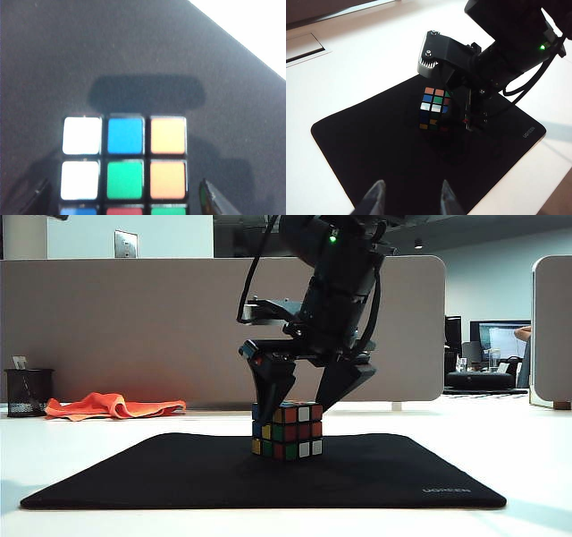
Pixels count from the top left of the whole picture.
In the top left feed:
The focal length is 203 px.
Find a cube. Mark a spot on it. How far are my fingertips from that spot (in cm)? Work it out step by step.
Where the fingertips would meet: at (126, 186), depth ≈ 9.6 cm
Cube: at (125, 161), depth ≈ 8.9 cm
Ahead = object depth − fingertip depth = 8.9 − 9.6 = -0.7 cm
Right of the fingertips ≈ 0.0 cm
Down from the fingertips ≈ -1.3 cm
Distance = √(ahead² + right² + down²) = √((-0.7)² + 0.0² + (-1.3)²) = 1.5 cm
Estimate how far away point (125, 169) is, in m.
0.089
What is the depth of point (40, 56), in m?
0.150
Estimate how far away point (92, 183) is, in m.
0.087
